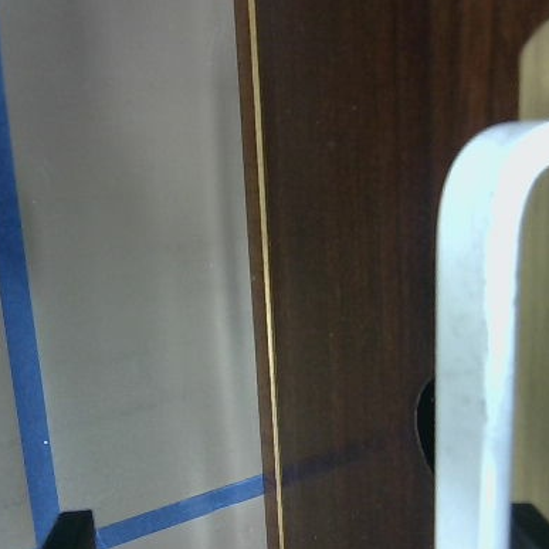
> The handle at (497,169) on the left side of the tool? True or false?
False
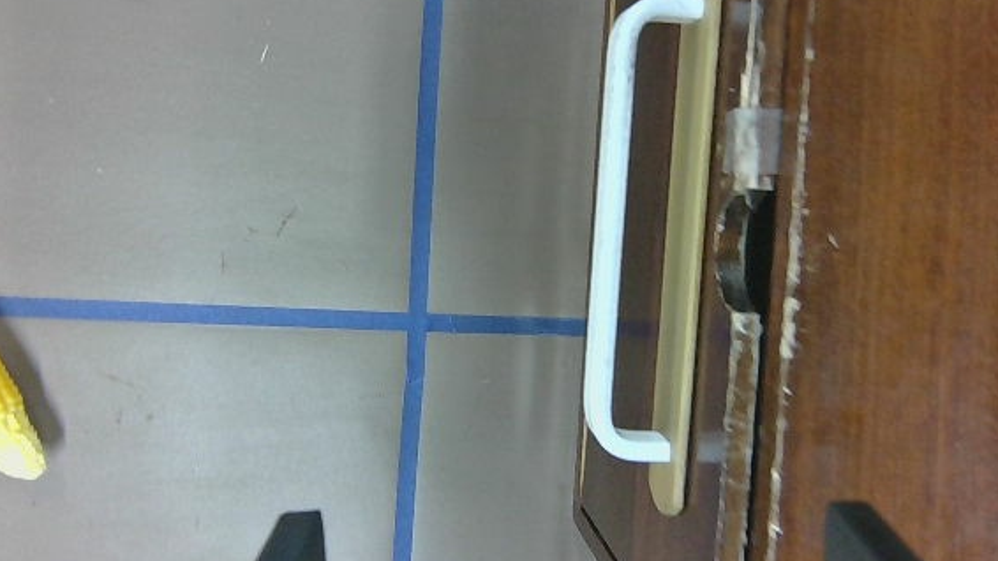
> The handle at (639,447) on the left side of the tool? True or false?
False
